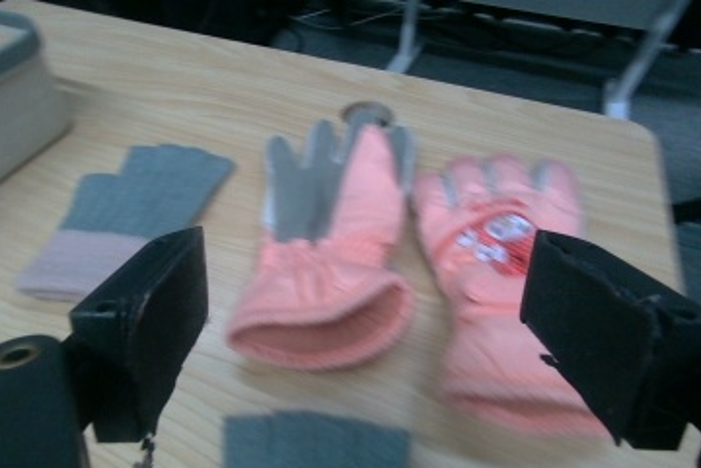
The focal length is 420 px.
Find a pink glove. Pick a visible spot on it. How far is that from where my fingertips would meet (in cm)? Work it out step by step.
Where the fingertips would meet: pixel (356, 258), depth: about 11.2 cm
Pink glove: pixel (485, 203), depth: about 26.5 cm
Forward = object depth - fingertip depth = 26.5 - 11.2 = 15.3 cm
Right of the fingertips: about 9.3 cm
Down from the fingertips: about -2.5 cm
Total distance = sqrt(forward^2 + right^2 + down^2) = sqrt(15.3^2 + 9.3^2 + (-2.5)^2) = 18.1 cm
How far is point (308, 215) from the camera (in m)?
0.269
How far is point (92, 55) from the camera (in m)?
0.478
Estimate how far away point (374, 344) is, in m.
0.226
